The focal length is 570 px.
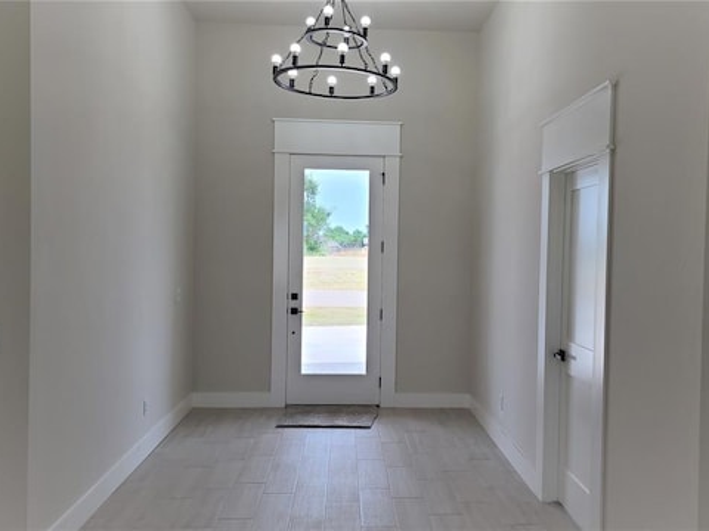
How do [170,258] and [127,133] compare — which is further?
[170,258]

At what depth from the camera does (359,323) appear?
569 centimetres

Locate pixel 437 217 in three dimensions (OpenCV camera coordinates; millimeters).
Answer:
(838, -480, 5660)

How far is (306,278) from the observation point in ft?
18.5

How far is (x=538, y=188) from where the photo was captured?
367cm

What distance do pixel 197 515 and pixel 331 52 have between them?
4.26 m

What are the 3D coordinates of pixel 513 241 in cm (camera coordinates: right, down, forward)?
(119, -18, 422)

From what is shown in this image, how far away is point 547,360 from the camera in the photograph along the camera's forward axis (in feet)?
11.4

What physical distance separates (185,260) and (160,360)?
3.45 feet

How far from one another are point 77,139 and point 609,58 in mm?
2736

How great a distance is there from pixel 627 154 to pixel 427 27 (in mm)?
3602

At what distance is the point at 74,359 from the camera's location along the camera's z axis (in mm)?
3064

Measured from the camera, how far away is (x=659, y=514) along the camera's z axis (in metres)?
2.12

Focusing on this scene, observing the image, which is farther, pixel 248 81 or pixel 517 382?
pixel 248 81

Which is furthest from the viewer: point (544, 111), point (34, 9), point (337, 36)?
point (337, 36)

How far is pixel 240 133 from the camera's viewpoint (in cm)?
559

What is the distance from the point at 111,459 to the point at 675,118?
357 centimetres

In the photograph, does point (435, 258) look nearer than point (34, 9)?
No

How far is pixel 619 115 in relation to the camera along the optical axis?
248cm

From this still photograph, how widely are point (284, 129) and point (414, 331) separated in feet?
7.81

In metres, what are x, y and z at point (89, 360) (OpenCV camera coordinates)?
(-1.50, 0.54, 3.25)

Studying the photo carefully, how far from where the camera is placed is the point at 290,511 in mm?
3363

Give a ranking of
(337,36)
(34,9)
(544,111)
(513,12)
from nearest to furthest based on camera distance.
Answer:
(34,9), (544,111), (513,12), (337,36)
